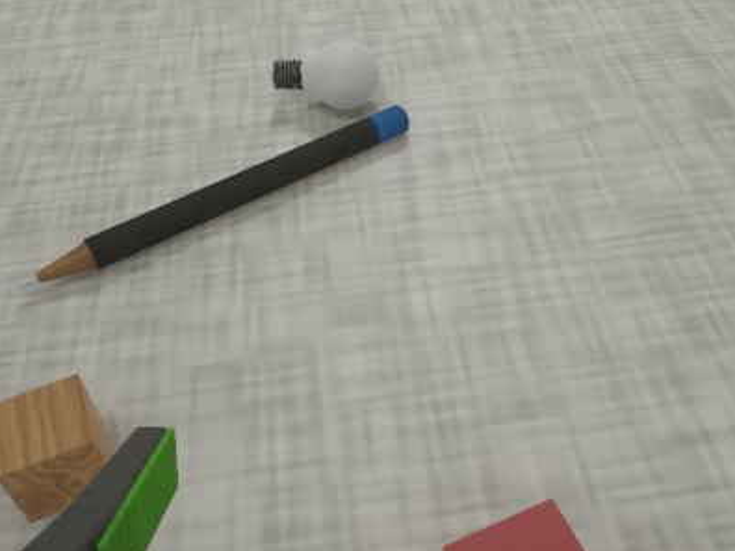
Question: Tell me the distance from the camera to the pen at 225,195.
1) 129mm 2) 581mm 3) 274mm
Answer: 3

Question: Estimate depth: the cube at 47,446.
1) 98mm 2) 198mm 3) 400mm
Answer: 2

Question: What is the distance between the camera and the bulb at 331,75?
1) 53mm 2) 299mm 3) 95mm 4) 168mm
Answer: 2

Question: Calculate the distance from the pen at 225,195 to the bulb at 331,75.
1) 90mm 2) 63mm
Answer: 2

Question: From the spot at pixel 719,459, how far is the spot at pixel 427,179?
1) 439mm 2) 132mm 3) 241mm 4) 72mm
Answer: 2

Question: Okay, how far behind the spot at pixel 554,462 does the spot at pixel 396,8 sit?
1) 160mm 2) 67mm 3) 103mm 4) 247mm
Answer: 1

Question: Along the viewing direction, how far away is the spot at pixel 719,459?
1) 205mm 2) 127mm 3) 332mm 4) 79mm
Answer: 1

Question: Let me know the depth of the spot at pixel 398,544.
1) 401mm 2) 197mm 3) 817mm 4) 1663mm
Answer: 2

